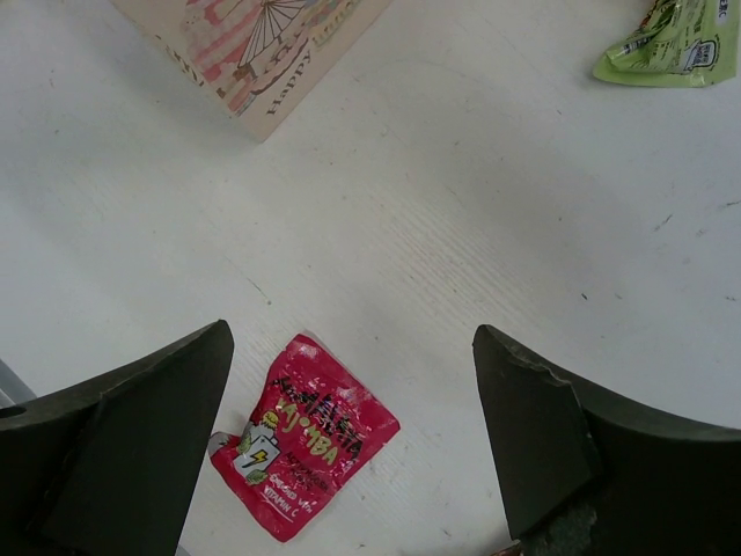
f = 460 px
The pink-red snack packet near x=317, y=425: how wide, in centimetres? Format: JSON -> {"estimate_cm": 9.8}
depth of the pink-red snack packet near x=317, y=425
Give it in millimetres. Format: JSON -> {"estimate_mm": 287}
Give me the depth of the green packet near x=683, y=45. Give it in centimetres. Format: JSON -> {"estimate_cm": 26.8}
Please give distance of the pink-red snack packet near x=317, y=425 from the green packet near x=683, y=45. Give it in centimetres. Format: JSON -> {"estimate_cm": 32.0}
